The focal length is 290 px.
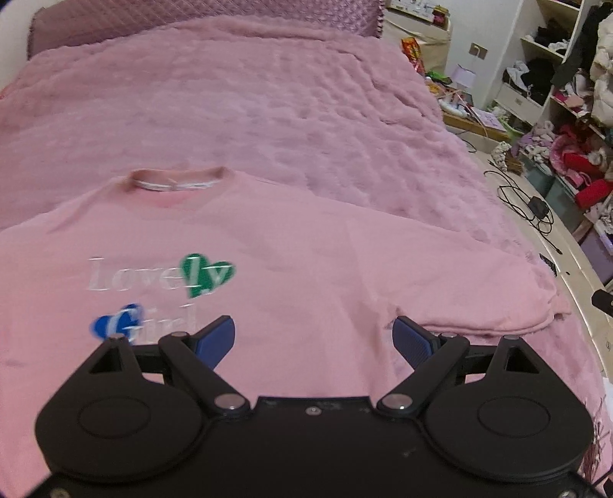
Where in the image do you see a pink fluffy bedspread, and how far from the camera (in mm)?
[238, 100], 678 mm

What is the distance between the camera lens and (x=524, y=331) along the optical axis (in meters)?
0.330

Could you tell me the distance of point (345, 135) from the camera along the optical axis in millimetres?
597

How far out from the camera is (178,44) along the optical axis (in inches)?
31.76

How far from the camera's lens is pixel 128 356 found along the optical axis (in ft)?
0.242

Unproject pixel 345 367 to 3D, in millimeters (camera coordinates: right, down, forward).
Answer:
(33, 119, 273)

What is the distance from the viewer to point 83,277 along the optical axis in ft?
0.900

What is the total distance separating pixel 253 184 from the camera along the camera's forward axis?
16.83 inches

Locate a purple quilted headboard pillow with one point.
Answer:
[205,11]

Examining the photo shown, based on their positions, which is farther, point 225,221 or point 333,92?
point 333,92

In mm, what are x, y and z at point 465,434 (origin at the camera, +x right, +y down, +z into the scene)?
(32, 39, 45)

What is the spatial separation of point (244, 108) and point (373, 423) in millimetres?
730

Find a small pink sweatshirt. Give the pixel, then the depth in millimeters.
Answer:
(290,268), 337 millimeters

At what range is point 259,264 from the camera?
33.7cm

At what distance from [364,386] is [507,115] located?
2404mm

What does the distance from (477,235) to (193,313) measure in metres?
0.443

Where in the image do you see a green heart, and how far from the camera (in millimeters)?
(207, 274), 320 millimeters

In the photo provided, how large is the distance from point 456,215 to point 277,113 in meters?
0.468

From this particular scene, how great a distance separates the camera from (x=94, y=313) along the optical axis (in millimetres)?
253

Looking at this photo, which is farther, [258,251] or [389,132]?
[389,132]
